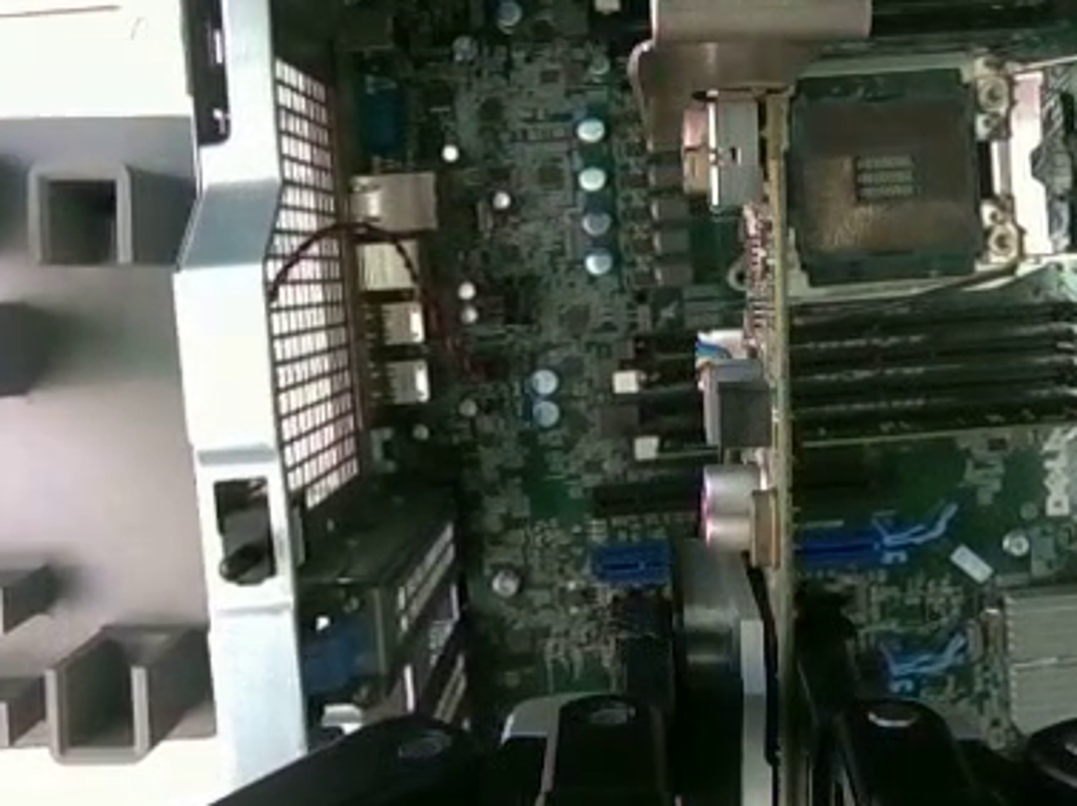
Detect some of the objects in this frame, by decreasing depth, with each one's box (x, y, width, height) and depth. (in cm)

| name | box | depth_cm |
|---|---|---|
| blue plastic object | [795, 527, 91, 45] | 35.6 |
| blue plastic object | [590, 541, 80, 49] | 35.3 |
| blue plastic object | [878, 632, 91, 63] | 35.0 |
| blue plastic object | [359, 83, 51, 76] | 34.4 |
| blue plastic object | [302, 618, 66, 80] | 23.7 |

